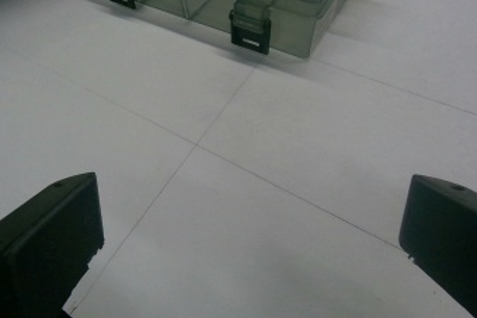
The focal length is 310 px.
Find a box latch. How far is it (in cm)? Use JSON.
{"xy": [250, 32], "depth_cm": 19.0}
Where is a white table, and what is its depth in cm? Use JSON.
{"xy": [240, 140], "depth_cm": 18.0}
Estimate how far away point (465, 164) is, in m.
0.158
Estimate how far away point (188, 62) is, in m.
0.213
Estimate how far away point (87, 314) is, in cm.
14.7
